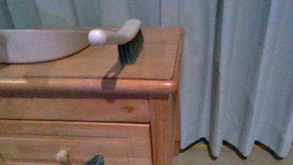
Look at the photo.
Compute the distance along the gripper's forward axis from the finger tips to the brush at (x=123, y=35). 36.8cm.
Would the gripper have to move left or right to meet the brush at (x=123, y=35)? Left.
